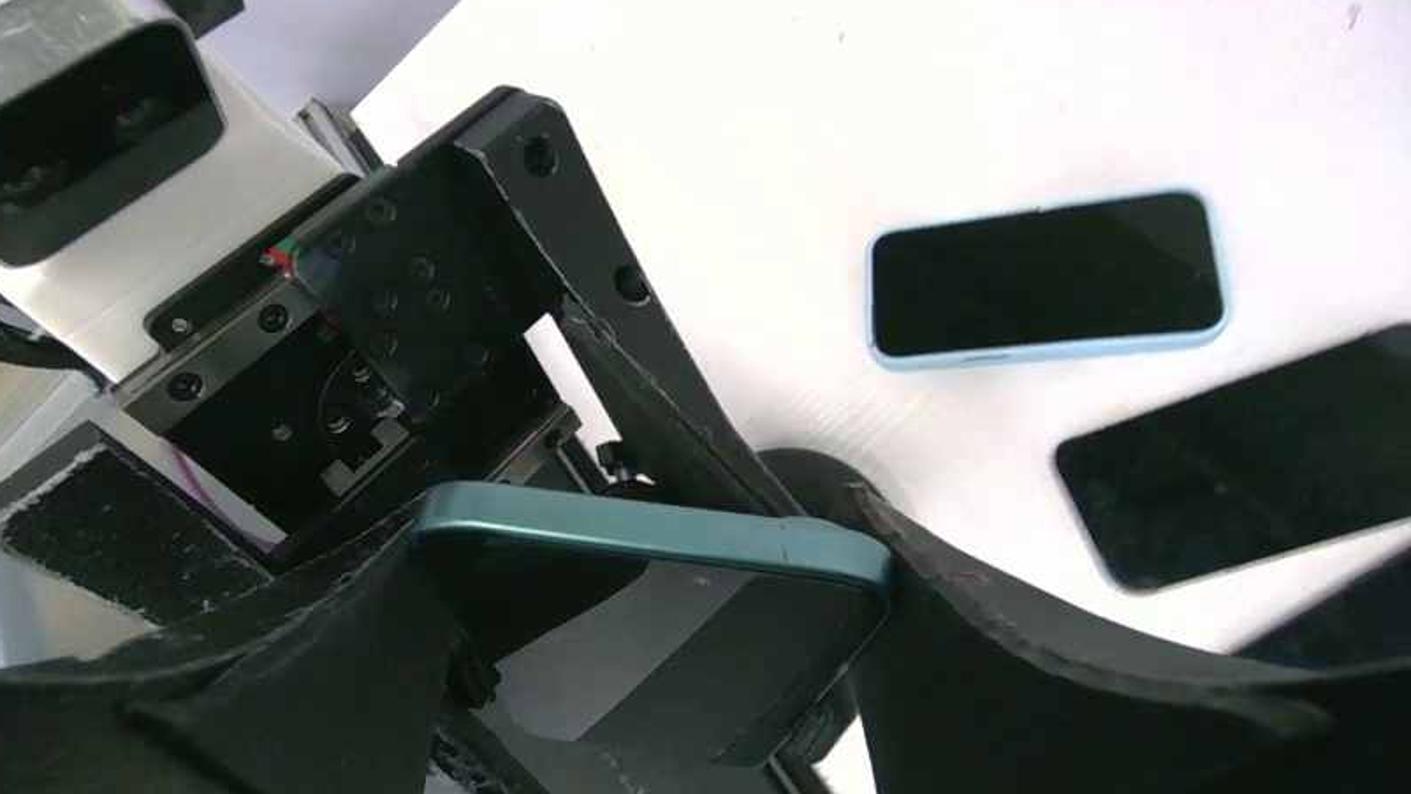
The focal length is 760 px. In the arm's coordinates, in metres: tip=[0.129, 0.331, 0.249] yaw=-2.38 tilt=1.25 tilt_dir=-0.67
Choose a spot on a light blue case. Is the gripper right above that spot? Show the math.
Light blue case: pixel (1176, 340)
Going straight down, the gripper lands at: (864, 603)
Offset right in the picture ≈ 0.145 m
Offset up in the picture ≈ 0.105 m
Picture right, in the arm's axes = (cos(yaw), sin(yaw)) = (cos(-2.38), sin(-2.38)) = (-0.724, -0.690)
Picture up, in the arm's axes = (-sin(yaw), cos(yaw)) = (0.690, -0.724)
Move = offset right · picture right + offset up · picture up = 0.145 · (-0.724, -0.690) + 0.105 · (0.690, -0.724) = (-0.033, -0.176) m
New position = tip + move = (0.129, 0.331) + (-0.033, -0.176) = (0.096, 0.155) m
Length of the move = √((-0.033)² + (-0.176)²) = 0.179 m
Lined up (within 0.02 m)? 0.179 ≥ 0.02, so no
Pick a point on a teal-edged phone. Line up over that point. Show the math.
Teal-edged phone: pixel (694, 615)
Going straight down, the gripper lands at: (864, 603)
Offset right in the picture ≈ 0.015 m (measured in the arm's xy plane; from this camera angle, the point appears left of the landing spot)
Offset up in the picture ≈ -0.024 m
Picture right, in the arm's axes = (cos(yaw), sin(yaw)) = (cos(-2.38), sin(-2.38)) = (-0.724, -0.690)
Picture up, in the arm's axes = (-sin(yaw), cos(yaw)) = (0.690, -0.724)
Move = offset right · picture right + offset up · picture up = 0.015 · (-0.724, -0.690) + (-0.024) · (0.690, -0.724) = (-0.027, 0.007) m
New position = tip + move = (0.129, 0.331) + (-0.027, 0.007) = (0.102, 0.338) m
Length of the move = √((-0.027)² + 0.007²) = 0.028 m
Already lined up (within 0.02 m)? 0.028 ≥ 0.02, so no
